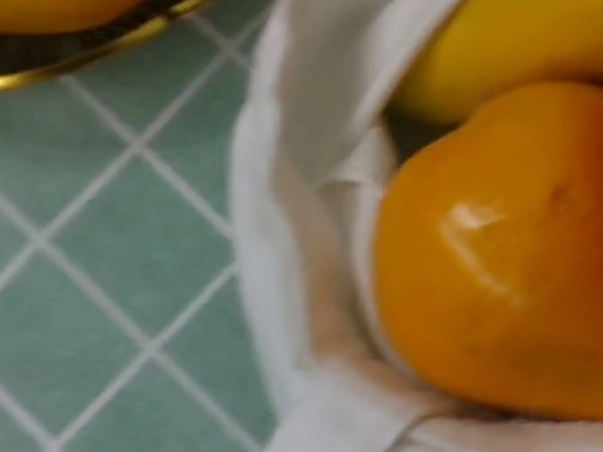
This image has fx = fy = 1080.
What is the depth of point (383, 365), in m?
0.255
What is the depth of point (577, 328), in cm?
23.7
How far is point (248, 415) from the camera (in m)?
0.310
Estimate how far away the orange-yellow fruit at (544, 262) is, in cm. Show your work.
True size: about 7.7 cm
Endpoints: (516, 89), (570, 417)
Size in pixels = sqrt((570 - 516)^2 + (417 - 89)^2) = 332 px
Depth = focal length * true size / size in pixels = 1080 * 7.7 / 332 = 25.0 cm
